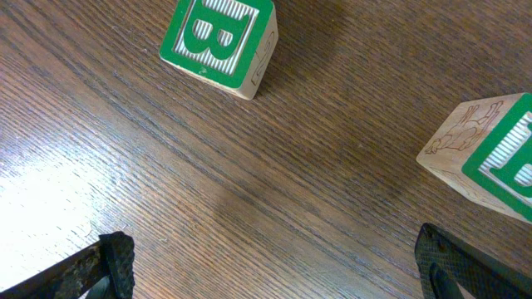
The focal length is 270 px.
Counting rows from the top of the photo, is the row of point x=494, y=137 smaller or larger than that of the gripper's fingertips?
Smaller.
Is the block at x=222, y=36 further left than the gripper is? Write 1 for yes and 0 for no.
1
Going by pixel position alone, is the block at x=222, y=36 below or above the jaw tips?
Above.
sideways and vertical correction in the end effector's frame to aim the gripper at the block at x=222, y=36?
14 mm to the left and 66 mm up.
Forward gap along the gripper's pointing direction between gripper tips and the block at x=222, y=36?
Approx. 29 mm.
